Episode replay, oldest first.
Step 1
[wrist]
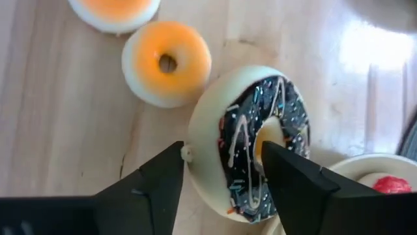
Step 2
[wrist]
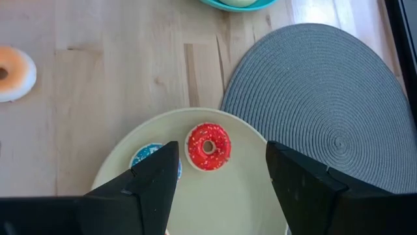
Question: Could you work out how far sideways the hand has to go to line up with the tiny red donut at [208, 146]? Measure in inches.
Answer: About 0.3 in left, I think.

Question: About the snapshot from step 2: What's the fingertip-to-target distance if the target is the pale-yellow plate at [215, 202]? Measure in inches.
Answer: The gap is 5.8 in.

